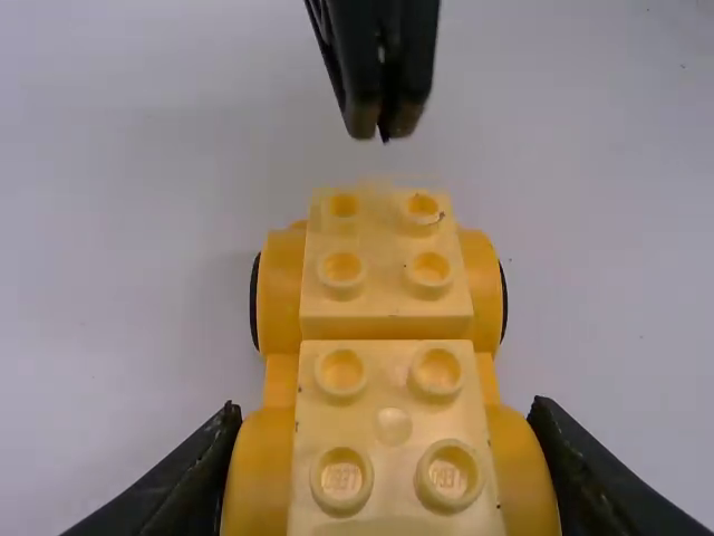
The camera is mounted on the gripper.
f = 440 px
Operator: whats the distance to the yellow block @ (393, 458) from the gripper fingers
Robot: 1.1 inches.
